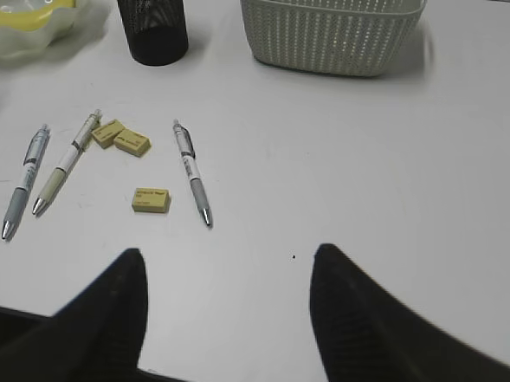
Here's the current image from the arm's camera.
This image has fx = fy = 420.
distance from fingertips to the blue-grey click pen near (35, 152), in centimetres?
37.3 cm
For the fingers to point straight at the pen holder near (155, 26), how much horizontal and vertical travel is needed, in centimetres?
7.6 cm to the left and 4.4 cm up
What's the forward offset of the eraser near (147, 199) from the fingertips along the tool axis, in centimetres?
25.0 cm
which direction should the robot hand go, and how much, to face the basket near (352, 38) straight on
In centimetres, please.
13.4 cm to the right and 3.4 cm up
